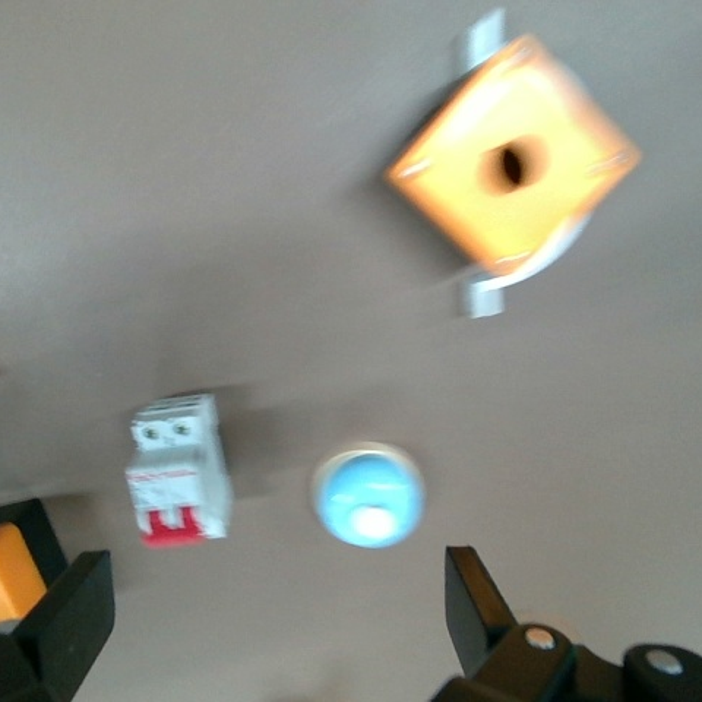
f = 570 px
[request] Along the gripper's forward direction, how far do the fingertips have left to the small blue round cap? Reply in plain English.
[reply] Looks like 6.5 in.
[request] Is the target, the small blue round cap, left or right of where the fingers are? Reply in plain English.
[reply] I'd say right.
